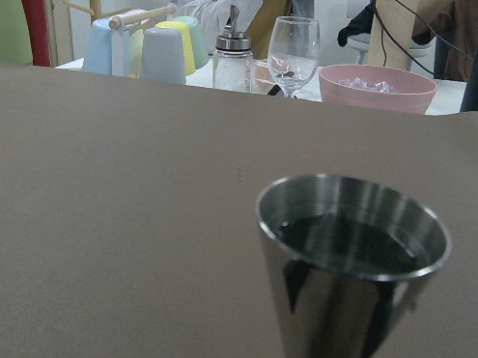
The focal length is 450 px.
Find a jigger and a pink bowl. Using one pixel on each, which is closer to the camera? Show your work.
Jigger: at (353, 248), depth: about 12.8 cm
Pink bowl: at (420, 97), depth: about 68.2 cm
Compare the depths: 12.8 < 68.2
Closer: jigger
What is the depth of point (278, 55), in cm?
64.2
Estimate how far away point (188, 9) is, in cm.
128.7
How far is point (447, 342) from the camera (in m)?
0.227
